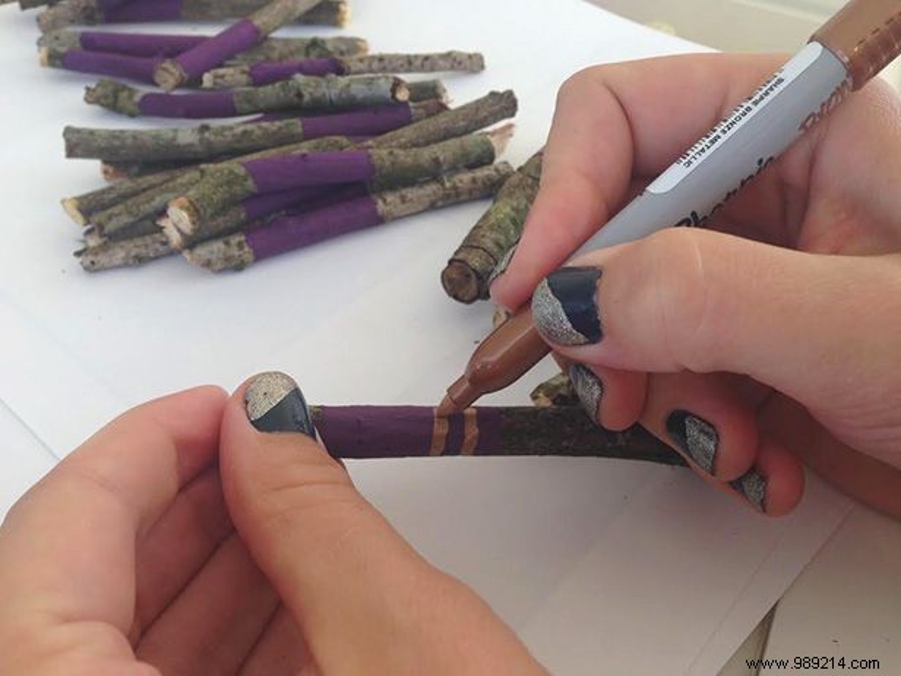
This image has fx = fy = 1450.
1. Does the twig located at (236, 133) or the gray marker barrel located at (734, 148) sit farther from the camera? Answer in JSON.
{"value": "twig"}
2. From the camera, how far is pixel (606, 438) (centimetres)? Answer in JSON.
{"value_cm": 24.9}
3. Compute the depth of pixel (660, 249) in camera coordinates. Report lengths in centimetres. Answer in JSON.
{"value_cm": 20.8}
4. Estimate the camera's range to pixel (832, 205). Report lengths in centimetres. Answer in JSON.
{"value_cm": 24.6}
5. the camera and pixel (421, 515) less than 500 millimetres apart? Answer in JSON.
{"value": true}
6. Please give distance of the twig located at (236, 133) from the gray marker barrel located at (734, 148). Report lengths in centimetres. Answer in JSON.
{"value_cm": 12.6}
